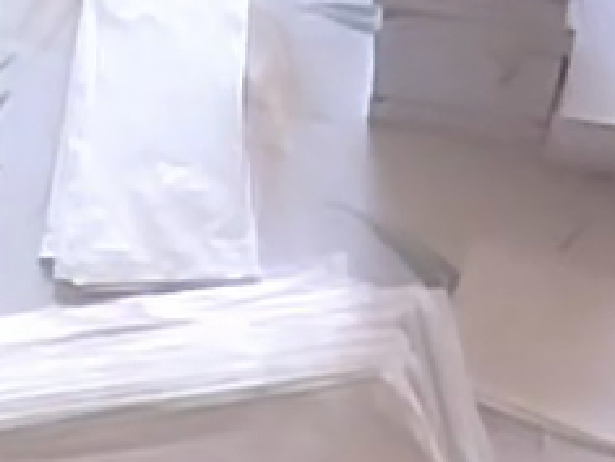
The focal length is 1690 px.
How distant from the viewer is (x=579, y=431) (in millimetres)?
741

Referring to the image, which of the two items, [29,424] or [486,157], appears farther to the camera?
[486,157]

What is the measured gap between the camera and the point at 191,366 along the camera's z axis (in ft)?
2.37

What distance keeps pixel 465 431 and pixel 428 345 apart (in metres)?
0.04

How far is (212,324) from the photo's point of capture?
0.75 metres

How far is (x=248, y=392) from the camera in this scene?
709 mm

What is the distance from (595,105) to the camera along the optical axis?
0.77 m

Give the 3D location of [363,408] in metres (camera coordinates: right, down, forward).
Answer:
(0.023, 0.074, 0.713)

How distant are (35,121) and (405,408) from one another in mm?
253

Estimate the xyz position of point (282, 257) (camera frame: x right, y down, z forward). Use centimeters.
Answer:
(-1.2, 1.2, 79.1)

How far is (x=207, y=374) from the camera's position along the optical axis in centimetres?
71.9

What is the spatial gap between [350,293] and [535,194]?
108 millimetres

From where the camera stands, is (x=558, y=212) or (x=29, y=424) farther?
(x=558, y=212)

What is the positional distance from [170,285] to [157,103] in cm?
11.2

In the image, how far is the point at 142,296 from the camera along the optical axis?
772 mm

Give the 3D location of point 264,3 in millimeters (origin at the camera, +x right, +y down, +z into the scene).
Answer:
(-23, -118, 884)

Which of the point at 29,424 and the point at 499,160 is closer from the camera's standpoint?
the point at 29,424

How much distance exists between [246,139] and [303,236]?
0.212ft

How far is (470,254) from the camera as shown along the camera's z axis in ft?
2.59

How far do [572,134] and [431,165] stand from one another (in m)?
0.07

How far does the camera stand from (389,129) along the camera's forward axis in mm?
825
